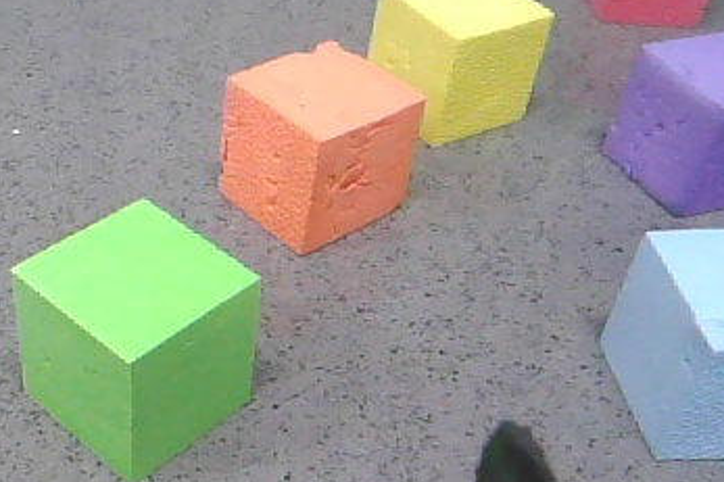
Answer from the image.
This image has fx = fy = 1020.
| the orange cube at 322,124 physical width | 3.3 in |
